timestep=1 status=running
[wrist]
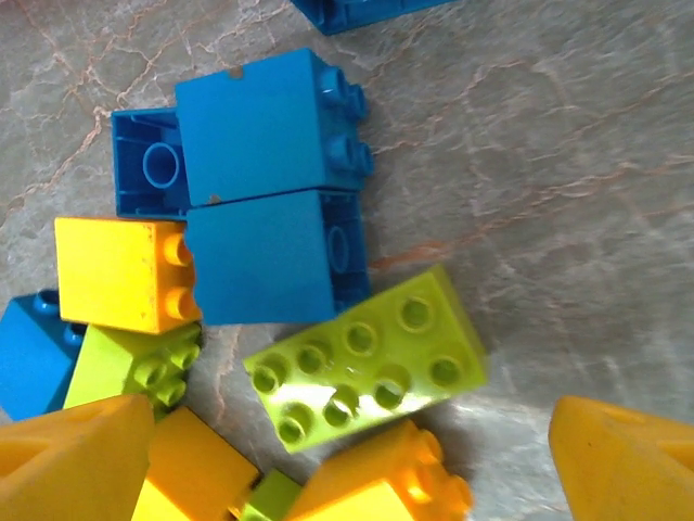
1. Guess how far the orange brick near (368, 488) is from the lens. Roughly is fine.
0.10 m.
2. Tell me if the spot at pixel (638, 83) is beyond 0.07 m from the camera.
Yep.
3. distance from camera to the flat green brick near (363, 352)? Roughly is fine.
0.11 m.
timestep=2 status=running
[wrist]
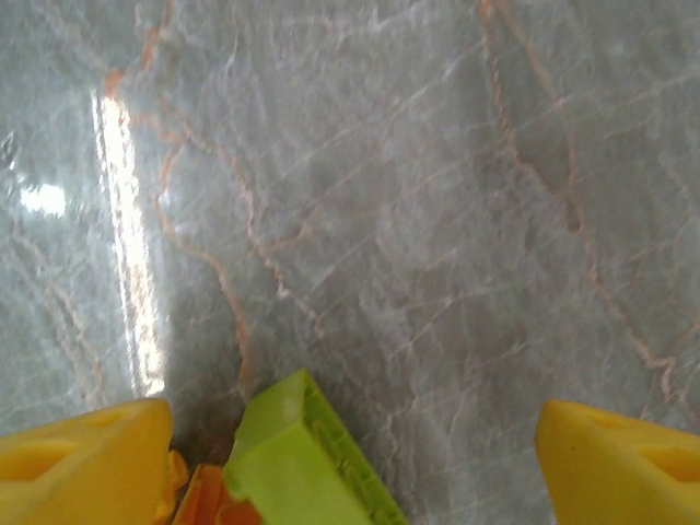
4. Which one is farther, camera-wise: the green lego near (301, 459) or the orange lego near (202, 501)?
The orange lego.
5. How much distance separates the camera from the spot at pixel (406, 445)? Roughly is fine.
0.13 m.
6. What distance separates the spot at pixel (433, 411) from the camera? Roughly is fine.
0.13 m.
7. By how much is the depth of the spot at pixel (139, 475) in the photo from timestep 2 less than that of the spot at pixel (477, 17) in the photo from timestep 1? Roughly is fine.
0.03 m.
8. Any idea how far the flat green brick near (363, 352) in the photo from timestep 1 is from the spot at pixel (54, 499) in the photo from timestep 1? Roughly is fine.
0.07 m.
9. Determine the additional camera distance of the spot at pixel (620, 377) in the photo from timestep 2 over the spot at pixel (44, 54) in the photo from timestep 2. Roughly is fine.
0.03 m.
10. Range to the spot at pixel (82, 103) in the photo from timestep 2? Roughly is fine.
0.11 m.
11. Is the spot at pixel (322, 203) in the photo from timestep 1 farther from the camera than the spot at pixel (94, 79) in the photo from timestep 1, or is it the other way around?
The spot at pixel (94, 79) in the photo from timestep 1.
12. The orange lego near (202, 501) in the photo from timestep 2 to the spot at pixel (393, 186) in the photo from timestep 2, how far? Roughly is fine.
0.10 m.
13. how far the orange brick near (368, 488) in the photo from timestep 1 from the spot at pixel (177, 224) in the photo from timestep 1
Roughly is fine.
0.09 m.
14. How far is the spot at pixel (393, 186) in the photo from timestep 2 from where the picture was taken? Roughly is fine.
0.12 m.
